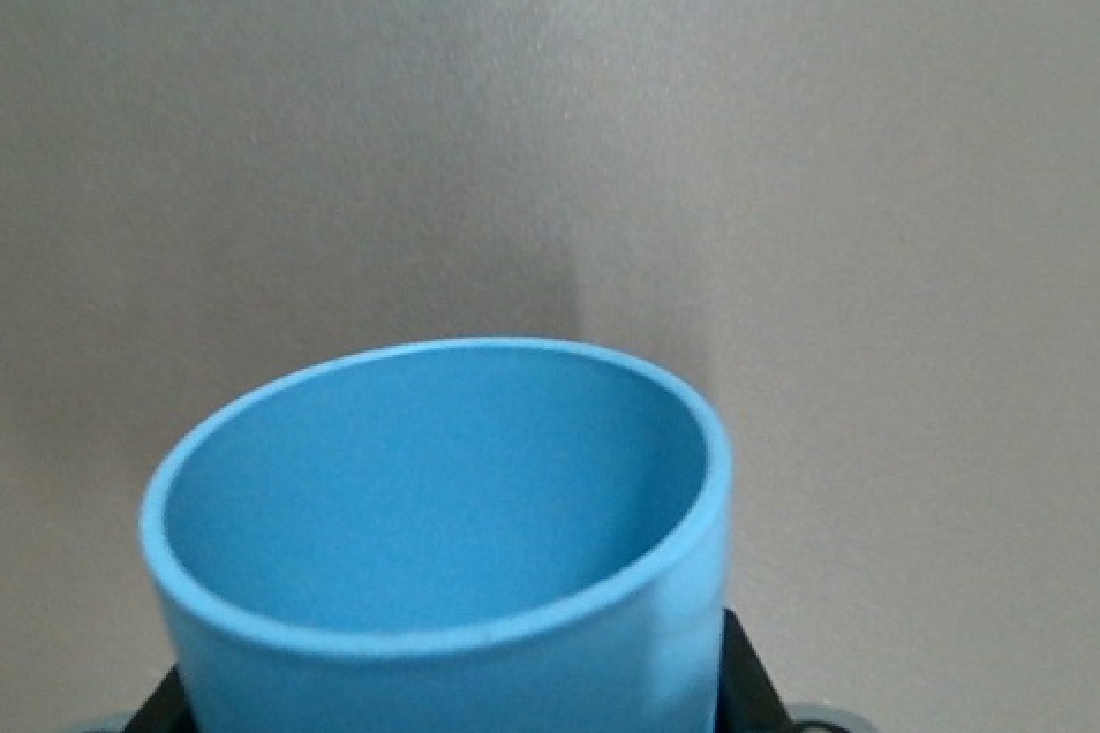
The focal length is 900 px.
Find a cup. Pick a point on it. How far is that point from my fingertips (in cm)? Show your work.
Where the fingertips would meet: pixel (477, 651), depth ≈ 16.4 cm
Cup: pixel (434, 558), depth ≈ 15.8 cm
Forward = object depth - fingertip depth = 15.8 - 16.4 = -0.6 cm
Right of the fingertips ≈ -0.7 cm
Down from the fingertips ≈ -1.9 cm
Total distance = √(forward² + right² + down²) = √((-0.6)² + (-0.7)² + (-1.9)²) = 2.1 cm
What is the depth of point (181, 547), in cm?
11.9
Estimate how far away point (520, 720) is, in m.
0.098
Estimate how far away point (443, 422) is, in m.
0.154
